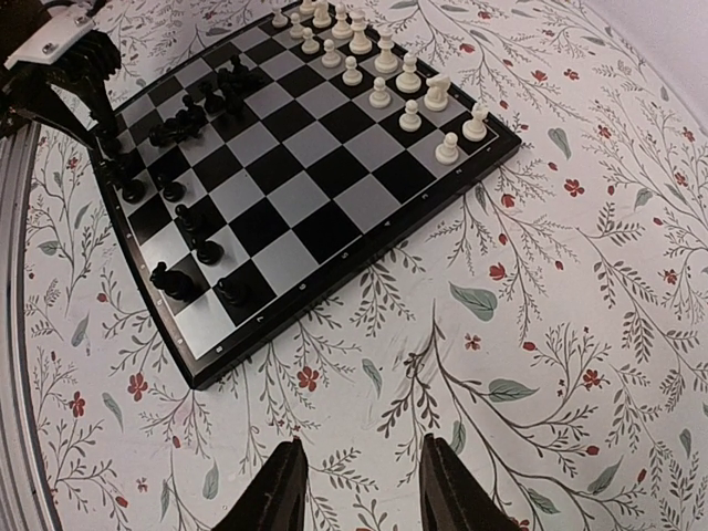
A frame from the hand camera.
How far away does the point at (457,106) sit from the point where this was shot? About 26.4 cm.
How far into the scene is the point at (392,417), counting from the camera? About 20.8 cm.
Camera distance of the point at (270,176)? About 25.1 cm.
Given the point at (547,228) and the point at (51,133), return the one farther from the camera. The point at (51,133).
Could you estimate how far the point at (500,237) is from the camera? About 24.3 cm.
